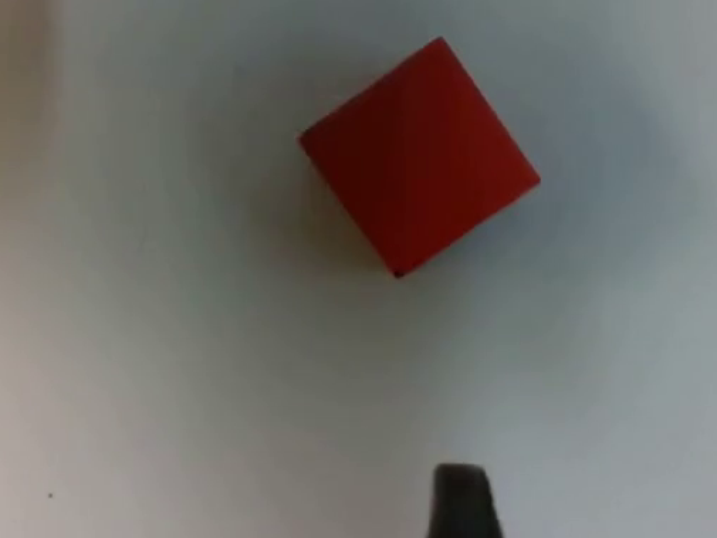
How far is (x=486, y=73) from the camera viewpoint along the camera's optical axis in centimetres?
29.2

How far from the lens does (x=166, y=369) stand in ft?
0.988

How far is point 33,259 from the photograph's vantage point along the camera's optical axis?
1.001ft

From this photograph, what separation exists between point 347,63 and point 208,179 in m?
0.062

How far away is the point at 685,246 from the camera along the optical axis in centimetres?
28.6

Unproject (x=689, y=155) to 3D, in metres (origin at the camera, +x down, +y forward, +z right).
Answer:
(-0.037, 0.286, 0.108)

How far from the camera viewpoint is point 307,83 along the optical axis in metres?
0.297

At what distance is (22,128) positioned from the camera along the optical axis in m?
0.306

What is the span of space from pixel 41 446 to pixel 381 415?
0.120 metres

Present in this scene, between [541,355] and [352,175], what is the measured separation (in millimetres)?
96

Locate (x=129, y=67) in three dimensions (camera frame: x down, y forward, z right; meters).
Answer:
(-0.070, 0.303, -0.079)

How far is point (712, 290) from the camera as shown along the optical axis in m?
0.286

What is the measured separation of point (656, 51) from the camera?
287mm

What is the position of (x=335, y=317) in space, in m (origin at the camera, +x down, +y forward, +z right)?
(0.017, 0.296, -0.008)

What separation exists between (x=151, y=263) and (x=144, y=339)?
0.088 feet

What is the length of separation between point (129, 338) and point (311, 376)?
0.065 metres

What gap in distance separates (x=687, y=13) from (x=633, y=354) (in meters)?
0.113

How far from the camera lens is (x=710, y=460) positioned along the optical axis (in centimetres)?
28.6
